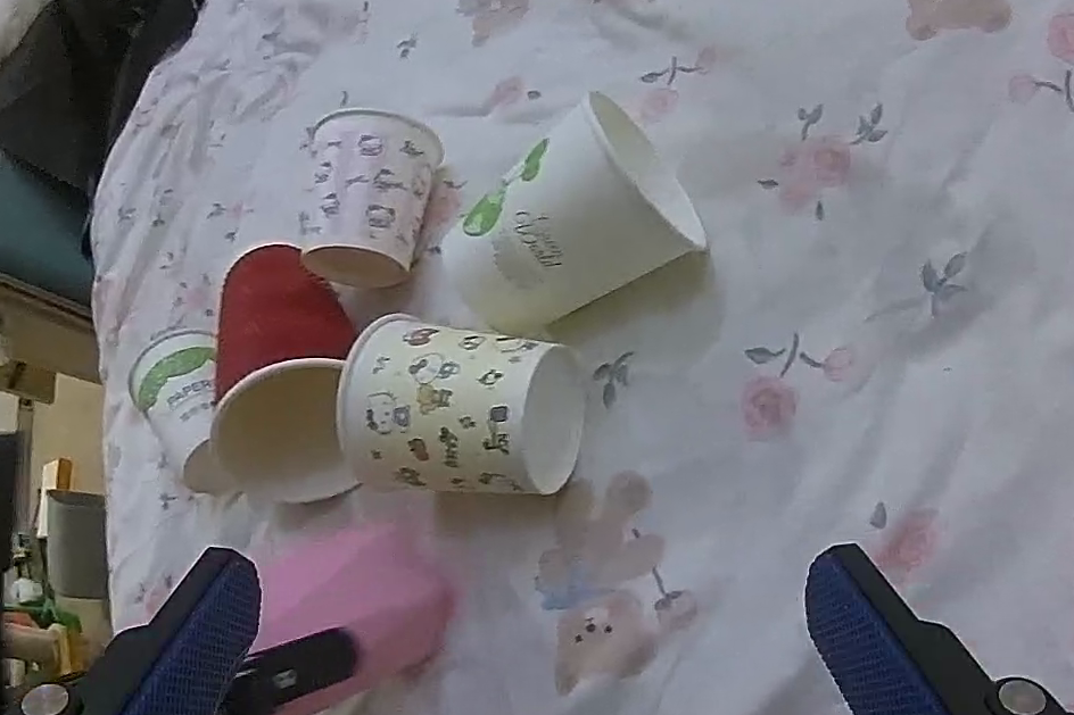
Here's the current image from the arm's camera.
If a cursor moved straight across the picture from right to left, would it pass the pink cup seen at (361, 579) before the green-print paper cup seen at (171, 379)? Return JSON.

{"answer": "yes"}

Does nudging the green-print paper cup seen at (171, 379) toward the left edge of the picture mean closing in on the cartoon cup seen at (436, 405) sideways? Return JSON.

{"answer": "no"}

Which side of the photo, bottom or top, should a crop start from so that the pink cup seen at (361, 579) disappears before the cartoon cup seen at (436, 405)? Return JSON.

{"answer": "bottom"}

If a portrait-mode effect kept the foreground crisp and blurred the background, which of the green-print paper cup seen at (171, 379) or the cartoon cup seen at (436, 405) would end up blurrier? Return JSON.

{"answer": "the green-print paper cup"}

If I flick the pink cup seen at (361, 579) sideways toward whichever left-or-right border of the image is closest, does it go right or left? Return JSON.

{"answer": "left"}

